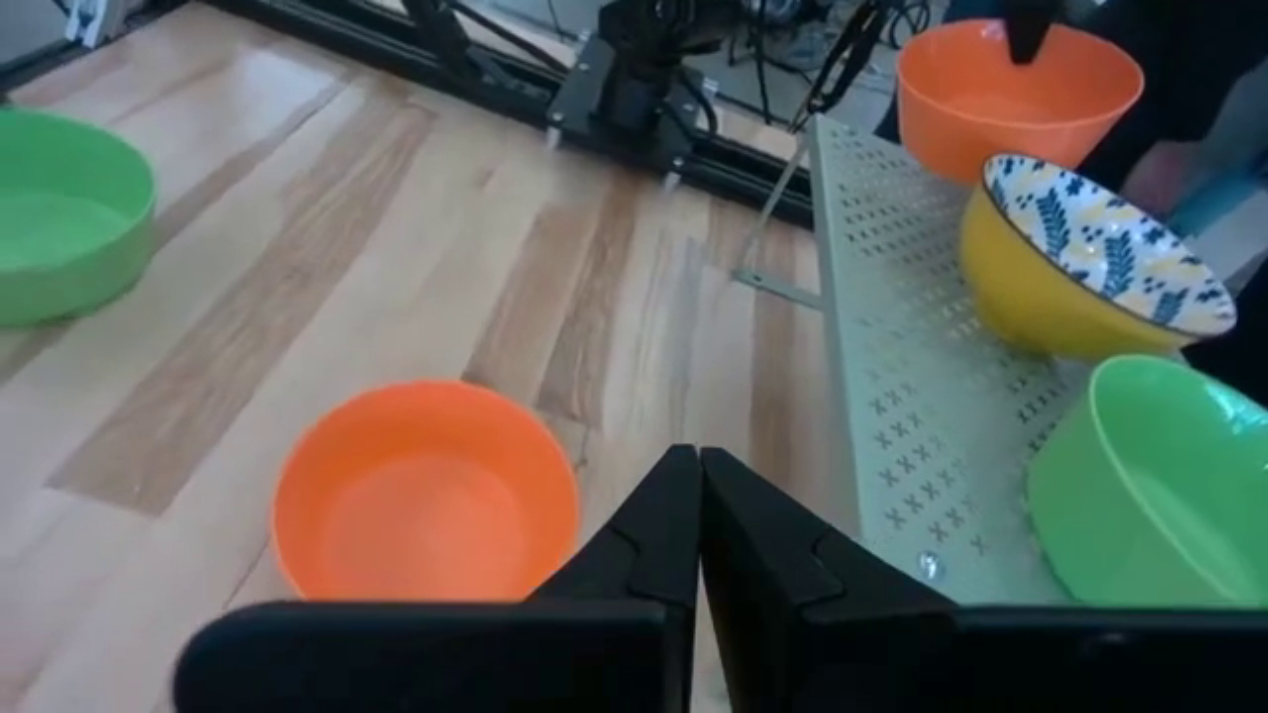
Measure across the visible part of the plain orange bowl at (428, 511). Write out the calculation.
Physical size ≈ 11.7 cm
Opposite edges: (276, 492), (575, 492)
Size in the image = 575 - 276 = 299 px
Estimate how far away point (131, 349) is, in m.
0.306
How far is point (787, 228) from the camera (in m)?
0.572
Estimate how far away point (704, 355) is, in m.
0.431
